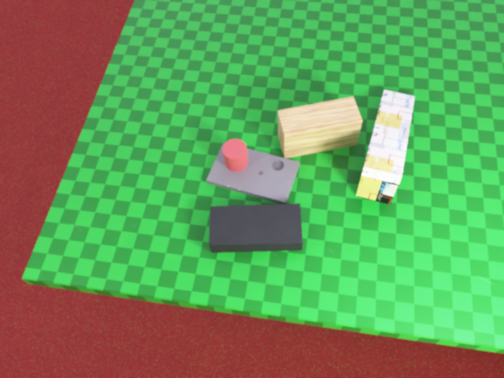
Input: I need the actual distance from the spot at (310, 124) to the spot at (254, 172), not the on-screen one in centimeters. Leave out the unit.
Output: 12.4
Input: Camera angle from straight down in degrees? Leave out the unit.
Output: 30
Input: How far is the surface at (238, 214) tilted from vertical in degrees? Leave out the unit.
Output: 90
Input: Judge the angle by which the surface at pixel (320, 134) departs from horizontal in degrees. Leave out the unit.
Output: 90
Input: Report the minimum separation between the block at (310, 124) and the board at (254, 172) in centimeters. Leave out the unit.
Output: 0.5
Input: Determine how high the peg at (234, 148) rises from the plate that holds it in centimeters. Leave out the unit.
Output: 4.0
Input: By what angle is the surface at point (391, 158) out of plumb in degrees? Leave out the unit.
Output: 71
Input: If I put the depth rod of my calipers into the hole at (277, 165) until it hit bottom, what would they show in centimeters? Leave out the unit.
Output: 0.6
